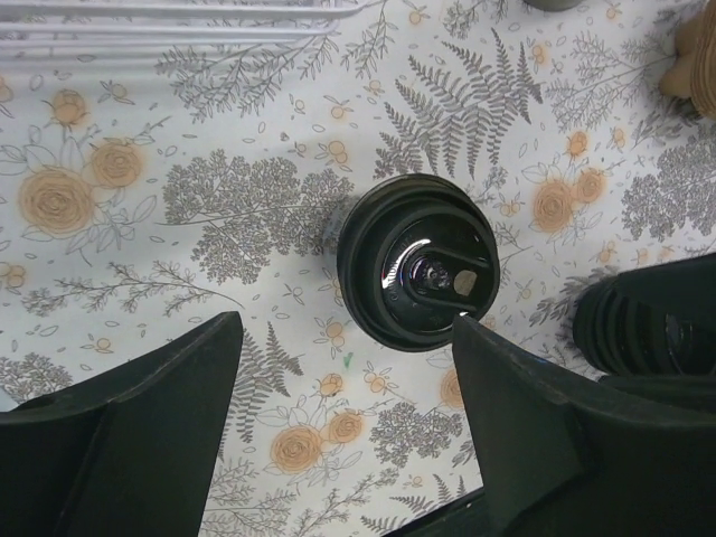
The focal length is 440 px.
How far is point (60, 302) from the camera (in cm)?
27.3
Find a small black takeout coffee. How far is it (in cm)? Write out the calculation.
Position in the image: (418, 265)
Edges: (351, 311), (480, 211)
Size in pixels = sqrt((480 - 351)^2 + (311 - 211)^2) = 163 px
Real size: about 8.7 cm
Distance = focal length * real size / size in pixels = 440 * 8.7 / 163 = 23.5 cm
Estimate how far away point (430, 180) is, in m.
0.229
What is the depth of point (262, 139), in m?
0.292
